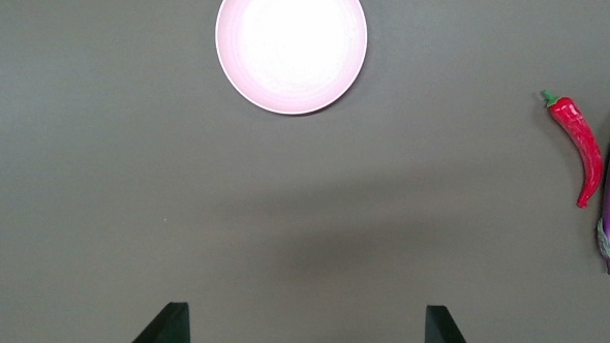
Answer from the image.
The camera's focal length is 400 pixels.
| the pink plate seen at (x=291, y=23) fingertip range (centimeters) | 44.2 |
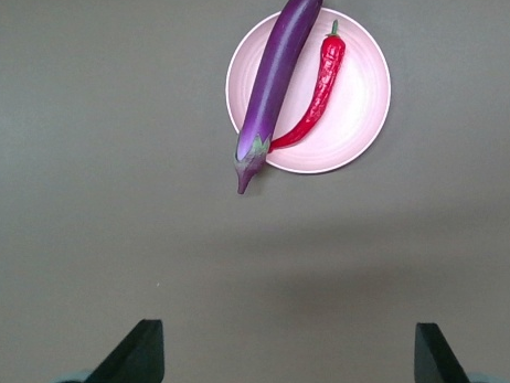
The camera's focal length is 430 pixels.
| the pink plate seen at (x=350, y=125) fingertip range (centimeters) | 38.2 |
